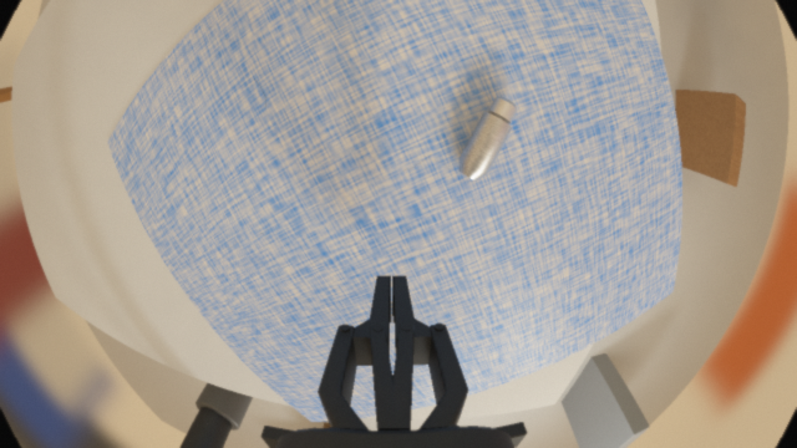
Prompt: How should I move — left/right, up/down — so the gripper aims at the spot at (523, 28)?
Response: Roughly 0.087 meters to the right and 0.173 meters up.

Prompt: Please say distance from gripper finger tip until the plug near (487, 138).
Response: 0.109 meters, roughly.

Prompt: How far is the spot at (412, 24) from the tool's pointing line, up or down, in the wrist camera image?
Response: About 0.167 meters up.

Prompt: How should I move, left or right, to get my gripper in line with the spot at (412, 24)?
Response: Hmm, right.

